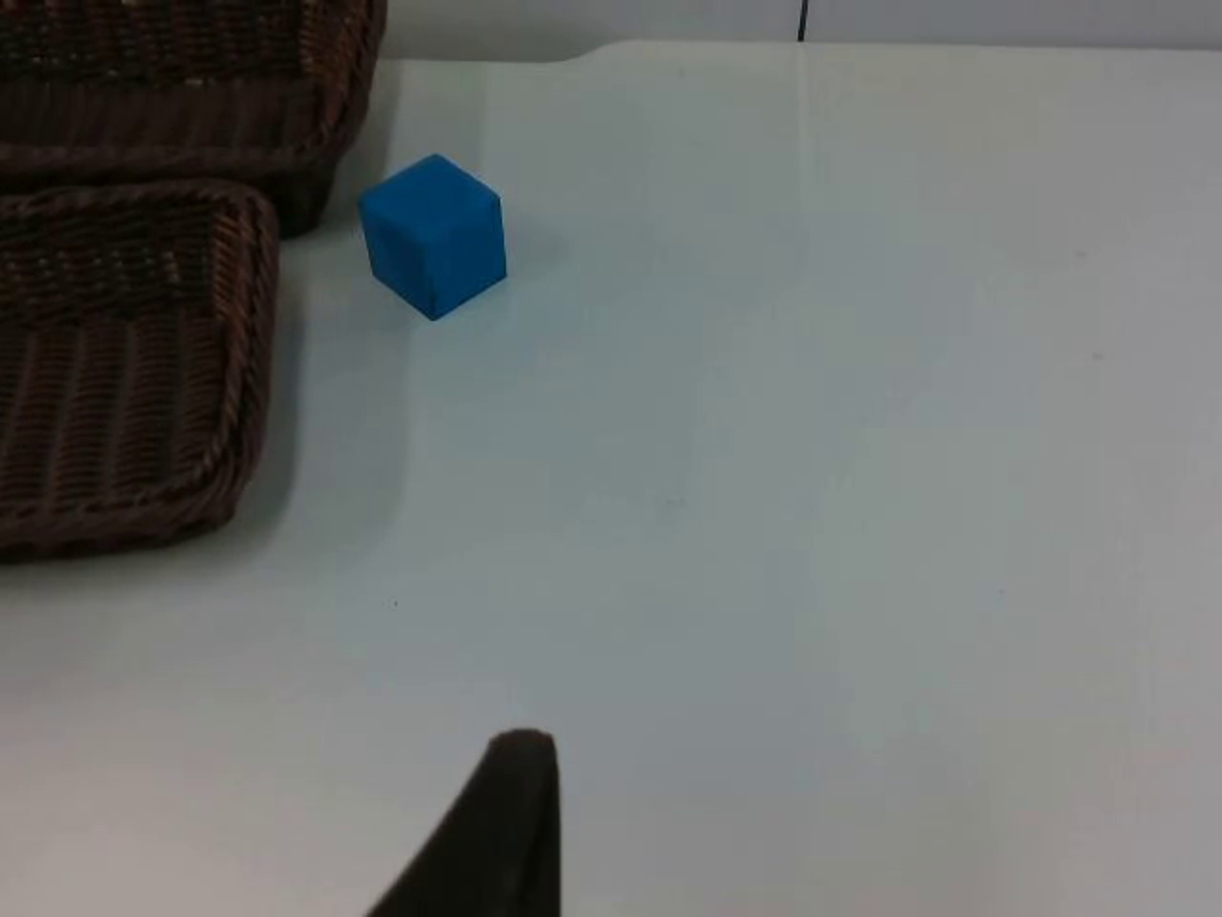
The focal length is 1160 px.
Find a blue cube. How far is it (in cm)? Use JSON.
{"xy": [434, 230], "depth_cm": 53.5}
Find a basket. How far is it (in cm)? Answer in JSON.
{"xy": [138, 291], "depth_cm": 54.7}
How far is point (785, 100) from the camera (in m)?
0.69
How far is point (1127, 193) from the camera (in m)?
0.63
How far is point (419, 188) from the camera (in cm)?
55.4
